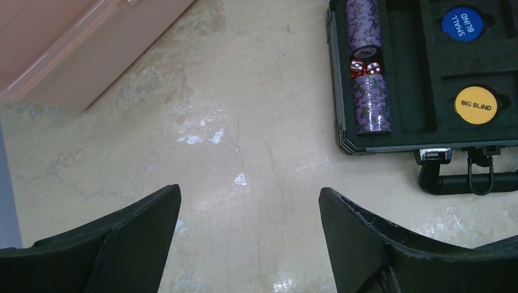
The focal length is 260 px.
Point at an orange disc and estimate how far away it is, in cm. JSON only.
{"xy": [476, 105], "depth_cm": 32.0}
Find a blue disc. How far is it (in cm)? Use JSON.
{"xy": [462, 23], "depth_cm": 33.5}
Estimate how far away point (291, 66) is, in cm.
38.6
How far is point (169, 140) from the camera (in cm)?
38.7
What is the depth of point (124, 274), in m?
0.087
